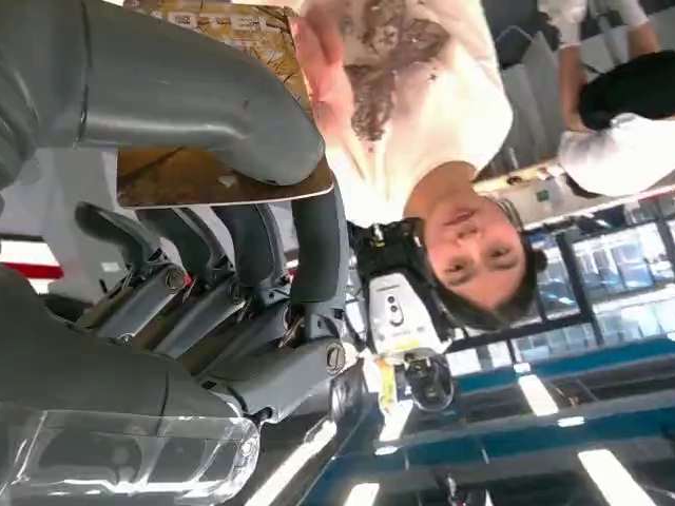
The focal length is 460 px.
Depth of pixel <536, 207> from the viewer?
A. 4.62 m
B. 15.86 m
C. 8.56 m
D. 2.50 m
D

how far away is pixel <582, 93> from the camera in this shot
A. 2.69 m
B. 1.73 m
B

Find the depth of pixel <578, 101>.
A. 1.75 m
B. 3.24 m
A

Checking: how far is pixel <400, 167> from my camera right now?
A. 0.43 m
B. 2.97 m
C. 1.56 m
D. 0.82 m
D

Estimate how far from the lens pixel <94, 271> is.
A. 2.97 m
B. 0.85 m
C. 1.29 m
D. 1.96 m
C

